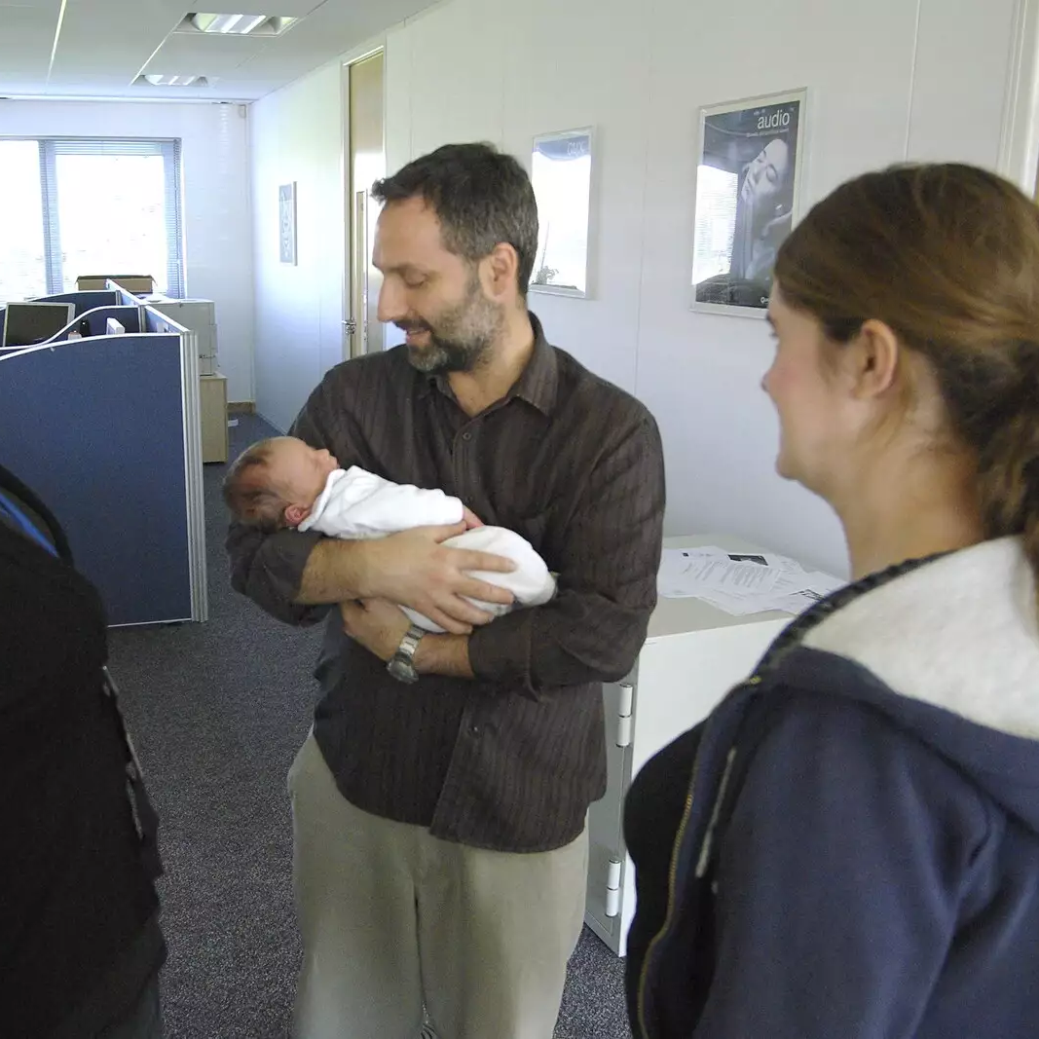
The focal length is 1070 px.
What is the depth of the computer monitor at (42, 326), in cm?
591.4
